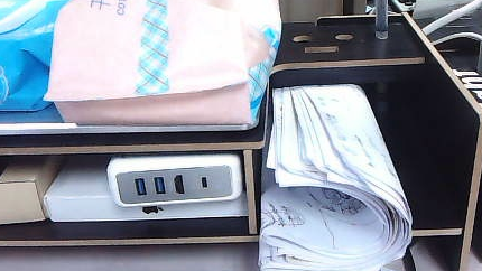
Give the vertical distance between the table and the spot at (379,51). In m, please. Its height is 0.111 meters.
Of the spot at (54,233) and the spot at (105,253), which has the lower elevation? It's the spot at (105,253).
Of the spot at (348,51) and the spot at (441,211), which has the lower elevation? The spot at (441,211) is lower.
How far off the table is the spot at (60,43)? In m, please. It's 0.167 meters up.
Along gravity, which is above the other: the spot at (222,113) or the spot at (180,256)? It's the spot at (222,113).
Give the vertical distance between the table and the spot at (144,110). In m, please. It's 0.132 meters up.
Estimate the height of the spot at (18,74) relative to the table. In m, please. It's 0.147 meters up.
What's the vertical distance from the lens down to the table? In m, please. It's 0.257 meters up.
